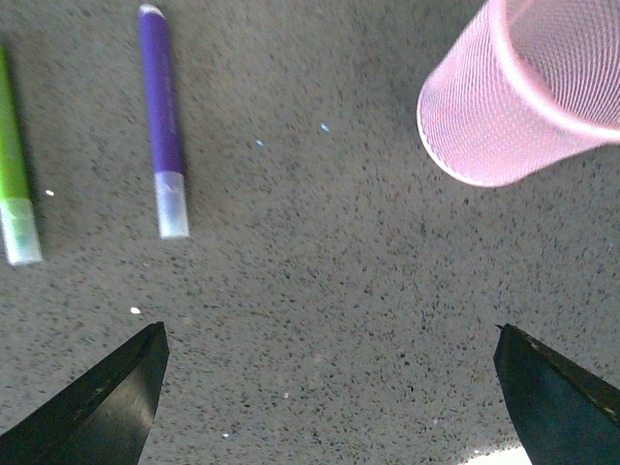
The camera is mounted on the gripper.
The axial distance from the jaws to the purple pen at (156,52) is 17.1 cm.
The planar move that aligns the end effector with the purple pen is 8.1 cm left and 5.3 cm up.
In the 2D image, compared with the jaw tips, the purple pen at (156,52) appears higher.
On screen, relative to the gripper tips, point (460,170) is higher.
